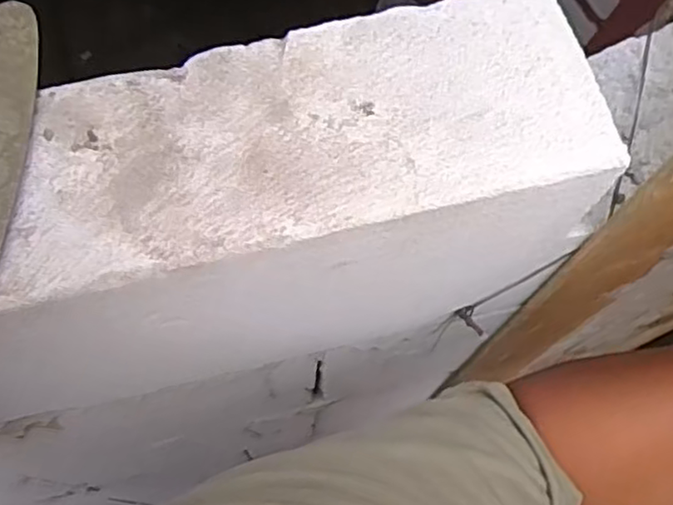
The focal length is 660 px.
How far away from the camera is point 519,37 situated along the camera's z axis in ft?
1.00

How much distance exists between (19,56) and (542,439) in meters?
0.31

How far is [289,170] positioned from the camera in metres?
0.28

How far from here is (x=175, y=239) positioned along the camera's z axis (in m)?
0.26

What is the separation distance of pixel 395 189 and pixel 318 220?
0.03 m

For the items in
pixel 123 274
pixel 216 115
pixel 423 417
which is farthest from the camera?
pixel 423 417

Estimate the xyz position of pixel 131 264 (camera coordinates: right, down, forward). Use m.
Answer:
(-0.081, 0.005, 0.256)

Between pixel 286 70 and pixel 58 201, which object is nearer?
pixel 58 201

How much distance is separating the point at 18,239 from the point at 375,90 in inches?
6.37

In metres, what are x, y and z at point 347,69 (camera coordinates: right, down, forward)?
(0.004, -0.080, 0.296)

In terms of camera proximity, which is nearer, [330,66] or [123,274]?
[123,274]

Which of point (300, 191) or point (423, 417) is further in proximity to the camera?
point (423, 417)

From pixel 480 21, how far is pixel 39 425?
37.1 centimetres

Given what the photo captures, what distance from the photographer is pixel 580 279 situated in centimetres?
40.2

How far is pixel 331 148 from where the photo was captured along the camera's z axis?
28.0 centimetres

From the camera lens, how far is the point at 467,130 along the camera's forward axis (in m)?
0.29

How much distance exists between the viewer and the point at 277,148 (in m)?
0.28

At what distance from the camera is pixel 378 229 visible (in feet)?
0.90

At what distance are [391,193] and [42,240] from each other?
14.3 centimetres

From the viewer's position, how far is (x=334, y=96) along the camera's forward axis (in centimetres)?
28.9

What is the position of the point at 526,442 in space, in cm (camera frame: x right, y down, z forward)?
(9.5, 9.6, 33.7)

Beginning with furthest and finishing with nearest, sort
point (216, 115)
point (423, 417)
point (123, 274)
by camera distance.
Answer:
point (423, 417) > point (216, 115) > point (123, 274)

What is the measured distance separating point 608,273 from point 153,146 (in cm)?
27.2
